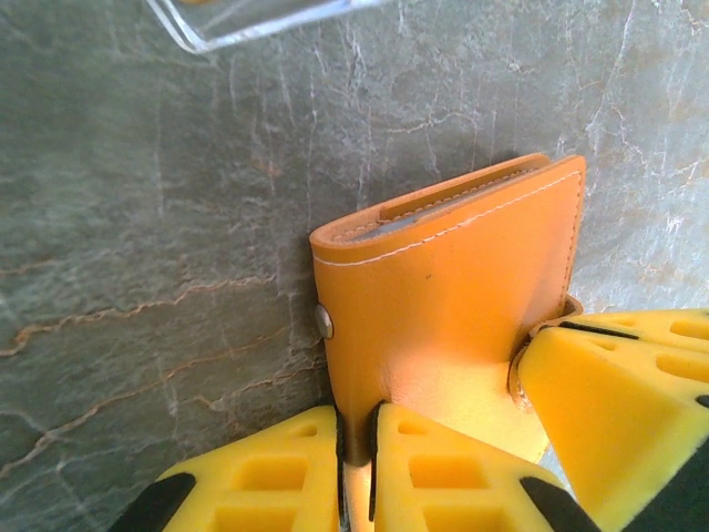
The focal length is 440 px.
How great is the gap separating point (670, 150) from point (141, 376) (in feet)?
0.751

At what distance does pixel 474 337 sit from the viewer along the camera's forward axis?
9.7 centimetres

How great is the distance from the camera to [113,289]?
0.060m

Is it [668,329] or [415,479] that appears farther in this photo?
[668,329]

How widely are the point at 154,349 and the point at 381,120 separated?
0.183 feet

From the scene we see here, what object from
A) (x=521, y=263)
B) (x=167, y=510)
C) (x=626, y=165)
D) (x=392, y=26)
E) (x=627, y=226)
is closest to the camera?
(x=167, y=510)

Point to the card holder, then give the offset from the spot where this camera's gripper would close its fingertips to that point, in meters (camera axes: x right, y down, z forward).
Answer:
(443, 288), offset (0.017, -0.031, -0.010)

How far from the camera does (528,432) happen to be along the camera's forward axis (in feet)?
0.438

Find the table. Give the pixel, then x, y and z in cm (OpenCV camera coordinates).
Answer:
[166,222], at (-2.6, -0.6, 6.1)

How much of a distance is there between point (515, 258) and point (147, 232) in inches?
2.87

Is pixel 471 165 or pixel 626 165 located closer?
pixel 471 165

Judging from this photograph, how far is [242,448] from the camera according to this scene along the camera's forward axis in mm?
71

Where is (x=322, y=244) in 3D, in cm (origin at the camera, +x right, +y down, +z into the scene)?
(-0.4, -0.4, 7.1)

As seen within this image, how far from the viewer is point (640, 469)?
0.253 feet

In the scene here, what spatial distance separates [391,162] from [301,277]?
2.9cm

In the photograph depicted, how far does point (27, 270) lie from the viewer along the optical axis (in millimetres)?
53

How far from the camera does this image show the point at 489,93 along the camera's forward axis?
9.9 cm

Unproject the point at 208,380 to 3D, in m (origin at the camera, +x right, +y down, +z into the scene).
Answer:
(-0.024, 0.019, 0.074)

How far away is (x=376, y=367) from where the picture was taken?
3.24 inches
